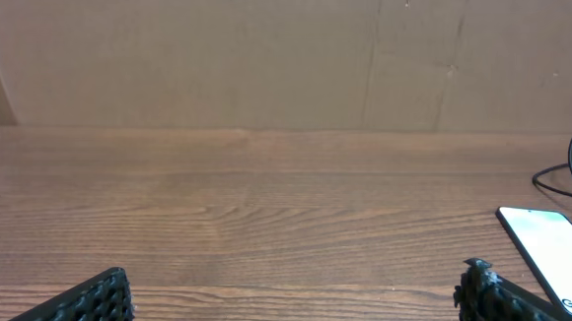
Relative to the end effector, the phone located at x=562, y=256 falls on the right.
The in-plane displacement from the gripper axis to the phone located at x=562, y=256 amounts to 28.7 cm right and 15.1 cm down.
